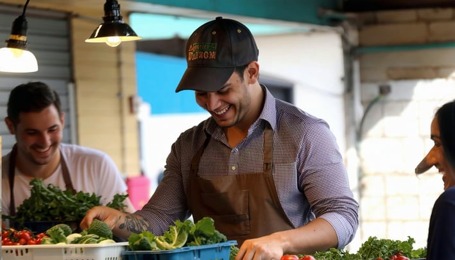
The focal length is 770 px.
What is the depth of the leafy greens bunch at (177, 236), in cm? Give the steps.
Opposite edges: (128, 248), (224, 235)
Real size ~ 37.3 cm
Size in pixels = sqrt((224 - 128)**2 + (248 - 235)**2) = 97 px
Depth = focal length * real size / size in pixels = 770 * 37.3 / 97 = 296.1 cm
